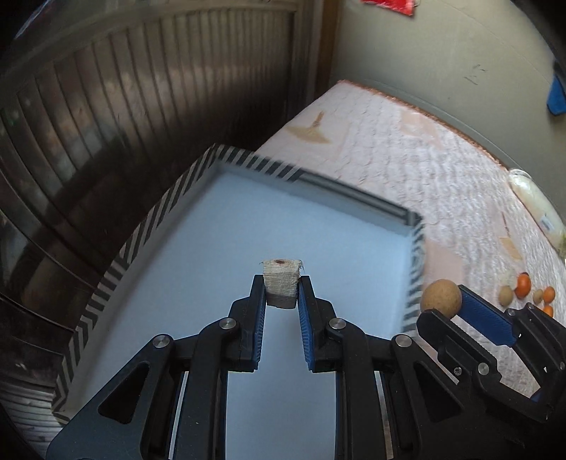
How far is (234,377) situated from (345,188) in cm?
18.1

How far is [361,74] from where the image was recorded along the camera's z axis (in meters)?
0.555

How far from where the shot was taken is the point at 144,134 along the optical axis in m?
0.212

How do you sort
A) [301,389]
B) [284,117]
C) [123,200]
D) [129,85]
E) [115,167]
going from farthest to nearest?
[284,117]
[123,200]
[115,167]
[129,85]
[301,389]

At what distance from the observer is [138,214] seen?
0.836 feet

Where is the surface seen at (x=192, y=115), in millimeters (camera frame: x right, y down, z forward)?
(-130, -172, 271)

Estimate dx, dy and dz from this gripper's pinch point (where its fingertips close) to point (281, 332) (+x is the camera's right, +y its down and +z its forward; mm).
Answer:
(1, 40, 19)

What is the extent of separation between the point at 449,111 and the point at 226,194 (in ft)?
2.516

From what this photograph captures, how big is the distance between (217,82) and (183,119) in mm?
90

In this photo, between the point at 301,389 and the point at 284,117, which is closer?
the point at 301,389

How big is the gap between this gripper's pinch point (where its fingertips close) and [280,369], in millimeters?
64

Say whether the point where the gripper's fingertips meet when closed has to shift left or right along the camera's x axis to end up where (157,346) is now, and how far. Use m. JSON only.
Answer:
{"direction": "left", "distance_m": 0.044}

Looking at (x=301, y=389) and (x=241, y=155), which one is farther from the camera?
(x=241, y=155)

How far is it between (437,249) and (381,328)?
0.116 metres

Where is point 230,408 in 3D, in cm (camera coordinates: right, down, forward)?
(-3.5, 12.6, 11.4)

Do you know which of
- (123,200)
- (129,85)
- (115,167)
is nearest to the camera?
(129,85)

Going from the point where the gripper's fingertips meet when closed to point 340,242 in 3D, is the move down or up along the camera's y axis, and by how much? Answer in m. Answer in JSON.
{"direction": "up", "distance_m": 0.025}

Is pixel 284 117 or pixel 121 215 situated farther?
pixel 284 117

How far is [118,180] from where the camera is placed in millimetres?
202

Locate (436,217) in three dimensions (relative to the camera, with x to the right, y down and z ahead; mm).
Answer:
(194, -18, 220)

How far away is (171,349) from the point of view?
62 mm

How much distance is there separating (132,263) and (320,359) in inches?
6.52

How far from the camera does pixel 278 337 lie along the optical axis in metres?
0.147

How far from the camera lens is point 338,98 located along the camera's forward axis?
0.387 meters

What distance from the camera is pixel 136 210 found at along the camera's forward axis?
251mm

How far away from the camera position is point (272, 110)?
48.5 centimetres

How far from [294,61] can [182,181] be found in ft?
1.604
